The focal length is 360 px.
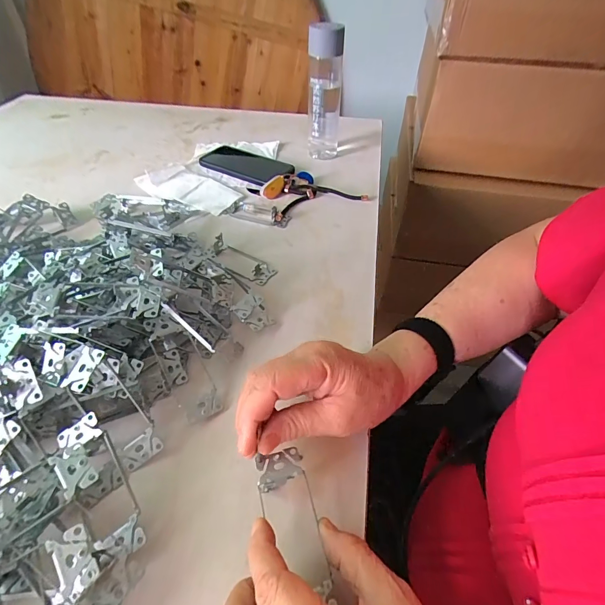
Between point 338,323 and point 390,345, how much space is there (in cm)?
9.7

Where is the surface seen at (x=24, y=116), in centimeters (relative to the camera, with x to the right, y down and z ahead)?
(-61.0, -41.0, 79.0)

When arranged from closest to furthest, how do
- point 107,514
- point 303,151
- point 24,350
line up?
point 107,514
point 24,350
point 303,151

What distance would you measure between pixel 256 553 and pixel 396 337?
0.634 feet

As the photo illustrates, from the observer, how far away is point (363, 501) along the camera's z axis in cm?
27.4

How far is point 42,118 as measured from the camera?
2.585 feet

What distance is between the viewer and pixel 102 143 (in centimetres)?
69.2

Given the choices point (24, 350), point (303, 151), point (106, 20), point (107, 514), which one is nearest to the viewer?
point (107, 514)

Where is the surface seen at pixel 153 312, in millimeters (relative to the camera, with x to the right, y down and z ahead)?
(-133, 9, 322)

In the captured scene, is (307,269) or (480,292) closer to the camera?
(480,292)

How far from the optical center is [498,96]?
63.9 centimetres

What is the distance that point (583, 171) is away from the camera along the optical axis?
28.23 inches

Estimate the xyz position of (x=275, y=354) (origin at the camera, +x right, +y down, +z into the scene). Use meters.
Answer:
(-0.028, 0.054, 0.376)

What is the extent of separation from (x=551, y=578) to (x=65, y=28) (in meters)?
1.73

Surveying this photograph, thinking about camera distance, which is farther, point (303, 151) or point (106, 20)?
point (106, 20)

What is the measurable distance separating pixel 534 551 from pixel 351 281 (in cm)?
30.5

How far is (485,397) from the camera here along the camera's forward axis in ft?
1.23

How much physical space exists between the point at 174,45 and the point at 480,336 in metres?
1.43

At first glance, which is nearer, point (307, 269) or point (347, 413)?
point (347, 413)

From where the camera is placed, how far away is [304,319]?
405 millimetres

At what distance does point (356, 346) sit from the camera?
0.38 m

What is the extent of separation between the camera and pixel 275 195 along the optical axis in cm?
57.5

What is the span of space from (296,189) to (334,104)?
20.5 centimetres
